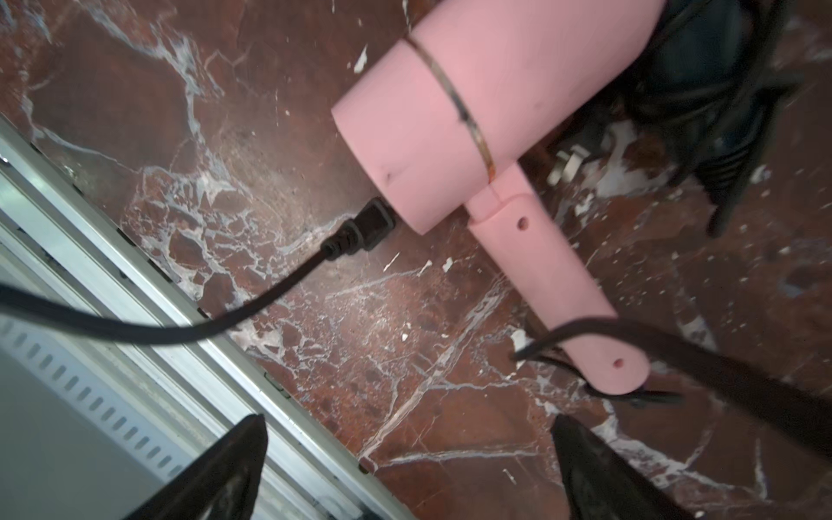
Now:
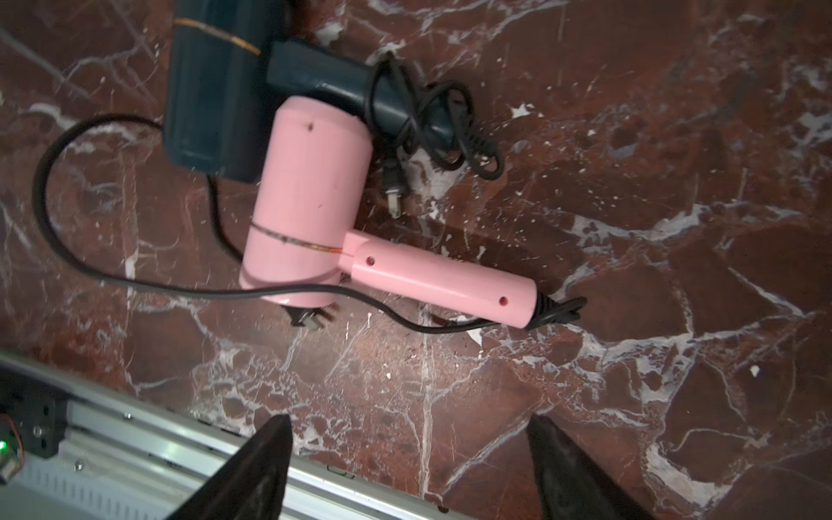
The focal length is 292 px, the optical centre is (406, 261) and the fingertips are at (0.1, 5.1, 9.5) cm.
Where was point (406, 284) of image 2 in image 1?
[532, 277]
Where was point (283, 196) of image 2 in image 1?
[508, 44]
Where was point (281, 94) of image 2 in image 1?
out of view
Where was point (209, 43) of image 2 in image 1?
out of view
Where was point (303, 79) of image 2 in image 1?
out of view
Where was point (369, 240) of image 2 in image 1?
[532, 196]
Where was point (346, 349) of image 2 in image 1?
[376, 281]
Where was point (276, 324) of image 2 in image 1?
[306, 193]
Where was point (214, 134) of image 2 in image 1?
out of view
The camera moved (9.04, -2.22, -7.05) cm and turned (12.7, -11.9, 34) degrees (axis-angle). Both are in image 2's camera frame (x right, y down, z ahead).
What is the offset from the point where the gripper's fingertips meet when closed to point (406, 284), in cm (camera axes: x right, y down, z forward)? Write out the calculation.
Same point in image 1: (532, 277)
Lens distortion: small
Corrected for the turn = (532, 277) rotated by (-12.7, 11.9, -34) degrees = (615, 242)
Shift in x = 615 - 406 = 209 px
Pixels from centre = 615 - 406 = 209 px
Depth = (focal length * move right - pixels from centre * move ahead) / shift = (292 * 9.04 - 209 * (-7.05)) / 209 = (2639.68 - (-1473.45)) / 209 = 4113.13 / 209 = 19.7 cm
Right of the camera ≈ 0.0 cm
Down from the camera ≈ 1.4 cm
From the fingertips = (right, down, depth) - fingertips = (0.0, 1.4, 19.7) - (0.1, 5.1, 9.5) = (-0.1, -3.7, 10.2) cm
Between the fingers? no
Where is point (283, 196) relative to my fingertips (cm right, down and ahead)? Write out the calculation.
Same point in image 1: (508, 44)
Lens distortion: small
Corrected for the turn = (508, 44) rotated by (-12.7, 11.9, -34) degrees = (445, 89)
Shift in x = 445 - 283 = 162 px
Pixels from centre = 445 - 406 = 39 px
Depth = (focal length * move right - pixels from centre * move ahead) / shift = (292 * 9.04 - 39 * (-7.05)) / 162 = (2639.68 - (-274.95)) / 162 = 2914.63 / 162 = 18.0 cm
Right of the camera ≈ -7.6 cm
Down from the camera ≈ -3.7 cm
From the fingertips = (right, down, depth) - fingertips = (-7.6, -3.7, 18.0) - (0.1, 5.1, 9.5) = (-7.7, -8.8, 8.5) cm
Between the fingers? no
